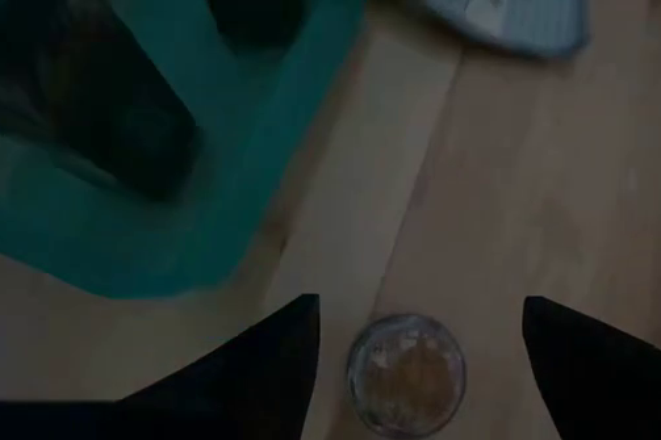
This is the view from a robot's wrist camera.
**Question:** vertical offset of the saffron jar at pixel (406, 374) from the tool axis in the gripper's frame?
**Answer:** 1.0 in down

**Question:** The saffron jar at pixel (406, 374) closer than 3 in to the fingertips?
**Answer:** yes

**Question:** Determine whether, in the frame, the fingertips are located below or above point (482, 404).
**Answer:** above

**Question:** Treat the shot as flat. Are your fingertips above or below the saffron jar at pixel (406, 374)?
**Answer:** above

